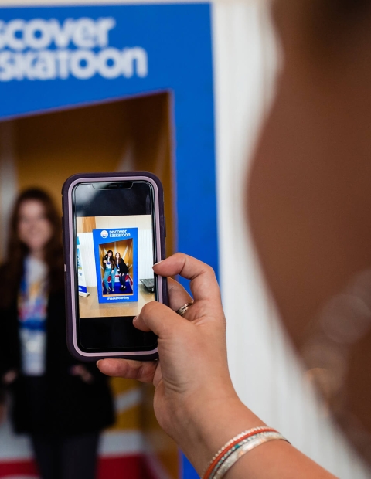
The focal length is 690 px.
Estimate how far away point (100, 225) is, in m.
0.583
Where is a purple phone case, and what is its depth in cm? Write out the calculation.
Pixel: (69, 258)
Opposite edges: (96, 360), (116, 171)
Apparent size = √((116 − 96)² + (360 − 171)²) = 190 px
True size ≈ 15.8 cm
Depth = focal length × true size ÷ apparent size = 690 × 15.8 ÷ 190 = 57.4 cm
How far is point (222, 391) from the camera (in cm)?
50.6
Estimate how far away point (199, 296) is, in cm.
56.1
